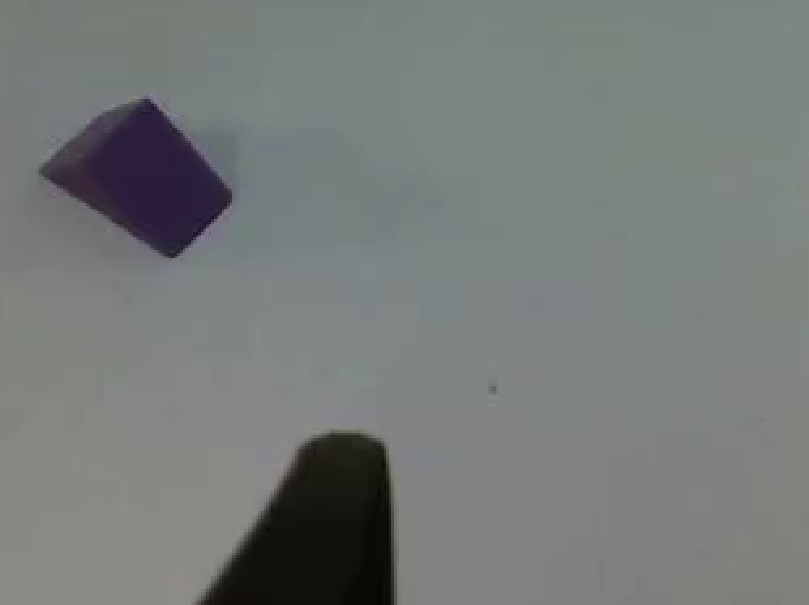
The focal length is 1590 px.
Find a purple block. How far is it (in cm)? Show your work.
Pixel: (129, 165)
Endpoints: (87, 127), (196, 236)
Size in pixels = sqrt((196 - 87)^2 + (236 - 127)^2) = 154 px
Real size: about 4.6 cm
Depth = focal length * real size / size in pixels = 1590 * 4.6 / 154 = 47.5 cm
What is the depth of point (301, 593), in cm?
9.1
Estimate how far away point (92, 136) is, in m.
0.476
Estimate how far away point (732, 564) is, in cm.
40.7
